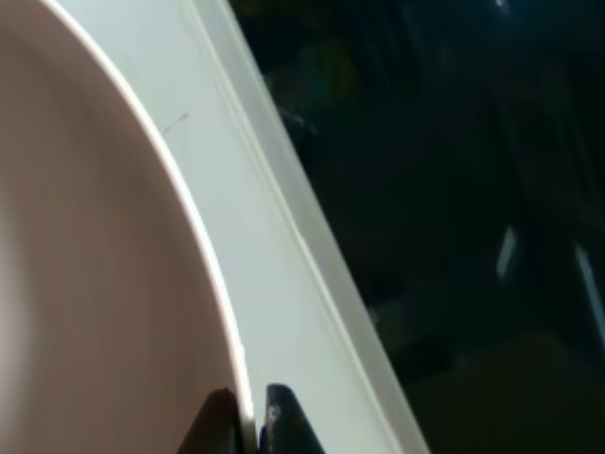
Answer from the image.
I want to know how far the point at (x=329, y=325) is from the camera. Round it. Reply in plain English.
=> The distance from the camera to the point at (x=329, y=325) is 0.50 m.
Compare the point at (x=289, y=423) with the point at (x=400, y=201): which one is closer to the camera? Reply in plain English.
=> Between the point at (x=289, y=423) and the point at (x=400, y=201), the lens is nearest to the point at (x=289, y=423).
the point at (x=530, y=365) vs the point at (x=231, y=120), which is further away
Reply in plain English.
=> Between the point at (x=530, y=365) and the point at (x=231, y=120), the object deeper in the scene is the point at (x=530, y=365).
